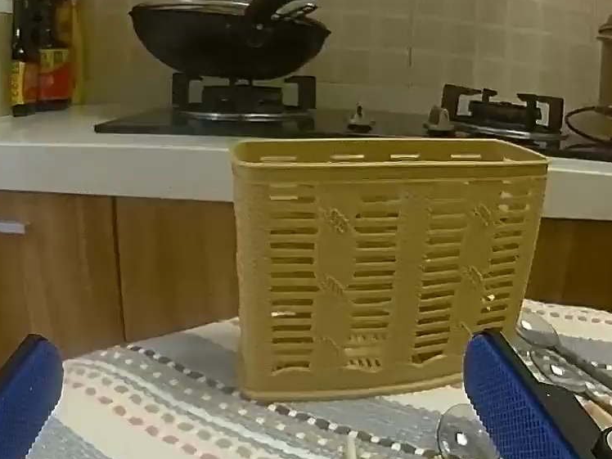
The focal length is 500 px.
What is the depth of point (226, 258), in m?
0.497
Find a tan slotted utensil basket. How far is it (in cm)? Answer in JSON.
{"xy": [375, 252], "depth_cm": 26.3}
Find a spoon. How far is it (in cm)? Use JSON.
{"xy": [466, 448], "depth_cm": 23.0}
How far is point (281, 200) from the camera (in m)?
0.251
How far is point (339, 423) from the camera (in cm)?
26.0
